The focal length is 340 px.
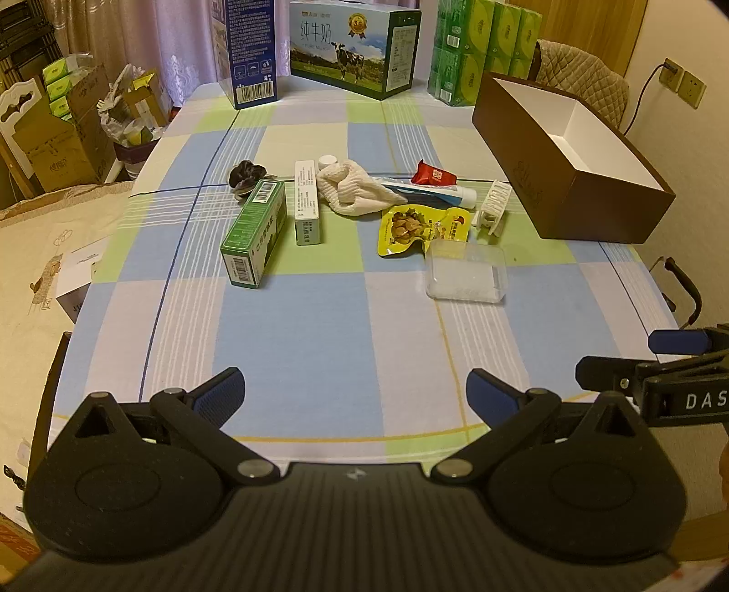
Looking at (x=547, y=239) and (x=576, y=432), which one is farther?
(x=547, y=239)

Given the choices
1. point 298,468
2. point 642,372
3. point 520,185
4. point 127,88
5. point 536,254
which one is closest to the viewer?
point 298,468

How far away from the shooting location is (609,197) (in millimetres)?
350

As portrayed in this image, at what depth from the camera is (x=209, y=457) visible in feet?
0.201

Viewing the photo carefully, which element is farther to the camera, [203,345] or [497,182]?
[497,182]

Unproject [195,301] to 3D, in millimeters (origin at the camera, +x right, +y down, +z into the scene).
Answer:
(-170, 13, 332)

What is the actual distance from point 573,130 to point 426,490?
0.809 metres

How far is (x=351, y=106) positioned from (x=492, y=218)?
40.3 centimetres

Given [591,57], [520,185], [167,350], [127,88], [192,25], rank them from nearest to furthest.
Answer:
[167,350] → [520,185] → [591,57] → [127,88] → [192,25]

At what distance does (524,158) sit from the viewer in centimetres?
43.6

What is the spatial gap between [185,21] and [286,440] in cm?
175.2

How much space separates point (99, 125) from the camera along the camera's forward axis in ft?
2.814

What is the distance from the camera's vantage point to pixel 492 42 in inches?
21.34

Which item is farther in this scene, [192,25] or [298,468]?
[192,25]

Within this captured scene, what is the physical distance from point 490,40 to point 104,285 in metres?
0.817

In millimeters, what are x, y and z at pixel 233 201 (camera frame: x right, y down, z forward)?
(-166, -118, 431)

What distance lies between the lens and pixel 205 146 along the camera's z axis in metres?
0.513

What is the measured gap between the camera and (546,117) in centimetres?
58.7

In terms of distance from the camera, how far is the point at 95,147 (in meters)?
0.877

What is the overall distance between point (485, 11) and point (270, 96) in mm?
484

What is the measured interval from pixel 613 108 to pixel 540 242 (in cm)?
82.0

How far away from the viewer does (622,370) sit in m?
0.131

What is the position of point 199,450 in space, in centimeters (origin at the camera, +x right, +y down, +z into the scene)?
(-3.5, 3.6, 6.4)
